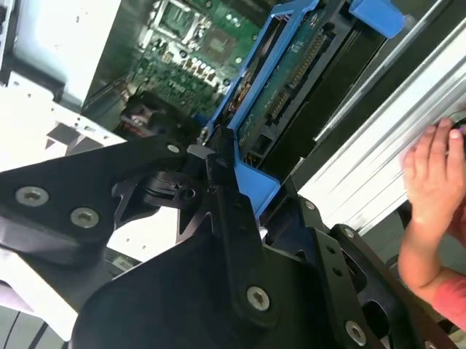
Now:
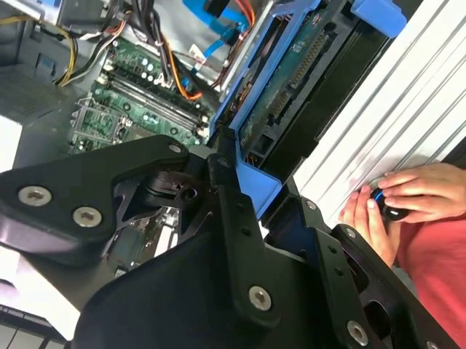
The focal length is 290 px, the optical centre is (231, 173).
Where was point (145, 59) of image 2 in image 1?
out of view
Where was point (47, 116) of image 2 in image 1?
out of view
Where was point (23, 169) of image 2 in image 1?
on the gripper
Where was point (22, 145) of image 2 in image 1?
[119, 14]
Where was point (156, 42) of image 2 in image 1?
out of view
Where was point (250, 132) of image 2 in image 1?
moved
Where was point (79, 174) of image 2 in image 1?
on the gripper
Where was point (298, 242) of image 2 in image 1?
on the gripper
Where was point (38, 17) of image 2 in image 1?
out of view
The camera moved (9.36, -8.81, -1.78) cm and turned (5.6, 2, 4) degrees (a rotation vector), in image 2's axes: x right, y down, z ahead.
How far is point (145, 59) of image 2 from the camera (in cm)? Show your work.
In image 1: out of view, so can't triangulate
Depth ≈ 38.0 cm
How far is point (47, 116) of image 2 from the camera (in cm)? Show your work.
In image 1: out of view, so can't triangulate
Depth ≈ 32.6 cm
